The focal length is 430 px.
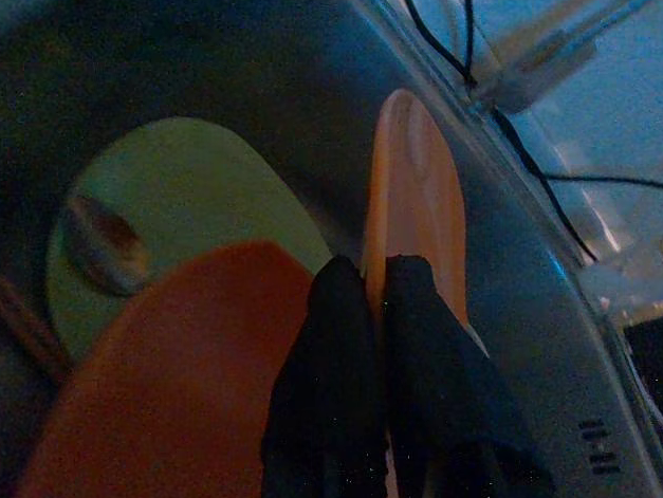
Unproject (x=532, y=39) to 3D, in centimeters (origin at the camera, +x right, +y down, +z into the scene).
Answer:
(16.6, -17.3, 35.3)

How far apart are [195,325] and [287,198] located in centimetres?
17.3

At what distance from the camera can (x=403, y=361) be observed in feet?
0.216

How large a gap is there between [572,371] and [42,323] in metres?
0.420

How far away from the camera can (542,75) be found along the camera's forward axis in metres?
0.318

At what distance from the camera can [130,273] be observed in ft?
0.776

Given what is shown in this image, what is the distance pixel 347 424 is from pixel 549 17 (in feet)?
1.277

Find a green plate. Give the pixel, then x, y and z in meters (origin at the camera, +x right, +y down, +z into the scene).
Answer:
[170, 206], at (-0.101, -0.026, 0.268)

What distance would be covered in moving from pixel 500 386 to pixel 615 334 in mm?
453

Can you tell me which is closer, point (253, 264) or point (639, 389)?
point (253, 264)

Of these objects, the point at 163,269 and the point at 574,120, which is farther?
the point at 574,120

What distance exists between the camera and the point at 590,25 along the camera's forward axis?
1.045 feet

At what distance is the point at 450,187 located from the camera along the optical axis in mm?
207

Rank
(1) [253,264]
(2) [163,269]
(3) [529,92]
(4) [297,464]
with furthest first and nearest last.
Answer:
1. (3) [529,92]
2. (2) [163,269]
3. (1) [253,264]
4. (4) [297,464]

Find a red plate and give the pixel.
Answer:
(170, 385)

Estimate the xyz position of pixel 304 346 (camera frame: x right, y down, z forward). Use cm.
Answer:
(-0.5, 1.6, 7.0)

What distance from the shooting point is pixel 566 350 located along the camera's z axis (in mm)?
406

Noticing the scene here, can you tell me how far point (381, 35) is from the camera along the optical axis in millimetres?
286

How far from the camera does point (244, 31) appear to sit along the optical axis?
0.798ft
